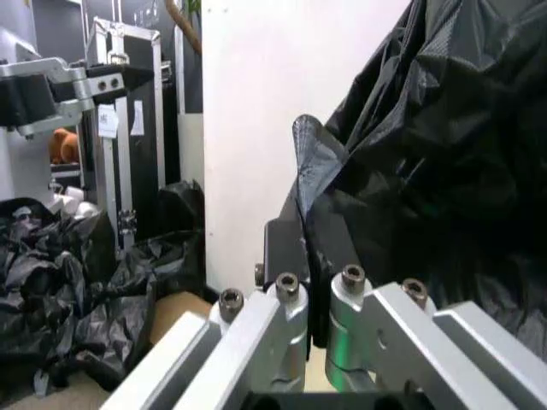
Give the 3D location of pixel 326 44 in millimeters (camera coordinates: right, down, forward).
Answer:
(114, -252, 566)

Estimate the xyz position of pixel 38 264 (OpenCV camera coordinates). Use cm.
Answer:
(-66.5, 12.0, 78.4)

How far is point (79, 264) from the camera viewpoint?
2.602 feet

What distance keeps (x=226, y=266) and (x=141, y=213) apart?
21.87 inches

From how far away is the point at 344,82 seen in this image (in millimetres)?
549

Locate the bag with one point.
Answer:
[426, 171]

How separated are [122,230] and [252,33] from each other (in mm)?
846

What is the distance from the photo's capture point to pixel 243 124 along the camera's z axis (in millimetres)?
753

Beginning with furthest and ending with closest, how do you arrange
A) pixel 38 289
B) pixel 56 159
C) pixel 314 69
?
pixel 56 159
pixel 38 289
pixel 314 69

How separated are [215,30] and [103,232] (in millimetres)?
699

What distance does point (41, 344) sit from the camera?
2.014 feet

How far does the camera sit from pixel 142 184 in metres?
1.191

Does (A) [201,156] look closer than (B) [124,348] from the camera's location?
No

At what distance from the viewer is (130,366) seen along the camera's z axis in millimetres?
590

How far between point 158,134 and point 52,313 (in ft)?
2.368

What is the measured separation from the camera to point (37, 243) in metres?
0.969

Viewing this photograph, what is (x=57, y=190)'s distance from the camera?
1.764 metres

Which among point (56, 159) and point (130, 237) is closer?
point (130, 237)
